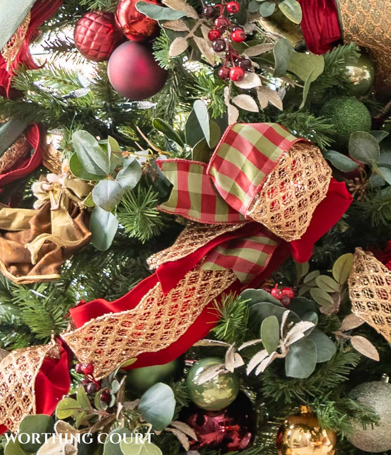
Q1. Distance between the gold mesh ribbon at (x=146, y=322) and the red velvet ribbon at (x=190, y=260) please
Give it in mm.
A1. The distance is about 87 millimeters.

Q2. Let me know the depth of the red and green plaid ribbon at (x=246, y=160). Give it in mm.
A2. I'd say 852 millimeters.

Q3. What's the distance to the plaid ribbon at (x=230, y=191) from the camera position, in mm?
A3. Roughly 866 millimeters from the viewpoint.

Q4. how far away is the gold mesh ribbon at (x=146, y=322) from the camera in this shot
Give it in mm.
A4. Its depth is about 912 millimeters.

